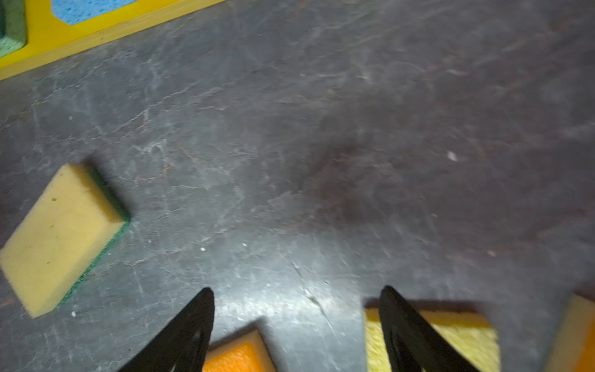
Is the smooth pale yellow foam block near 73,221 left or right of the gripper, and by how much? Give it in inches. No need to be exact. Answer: 7 to the left
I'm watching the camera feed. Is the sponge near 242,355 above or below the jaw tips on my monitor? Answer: below
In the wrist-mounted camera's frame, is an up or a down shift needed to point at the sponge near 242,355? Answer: down
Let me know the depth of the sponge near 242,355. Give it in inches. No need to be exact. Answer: 6
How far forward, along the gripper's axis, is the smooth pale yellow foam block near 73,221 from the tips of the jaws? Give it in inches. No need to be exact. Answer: 3
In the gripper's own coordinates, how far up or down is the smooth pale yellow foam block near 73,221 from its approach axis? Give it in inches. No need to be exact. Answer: 1 down
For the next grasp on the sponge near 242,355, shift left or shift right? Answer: left
